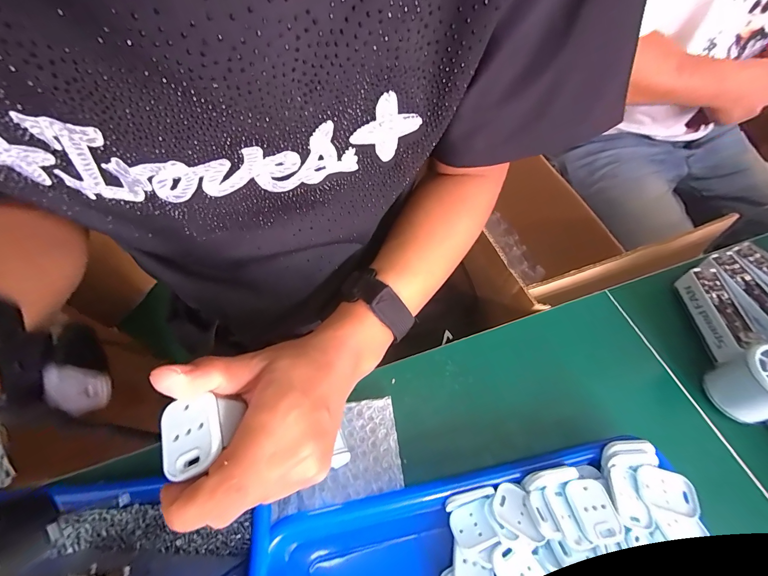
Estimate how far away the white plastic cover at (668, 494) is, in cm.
25.9
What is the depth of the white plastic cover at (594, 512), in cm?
24.9
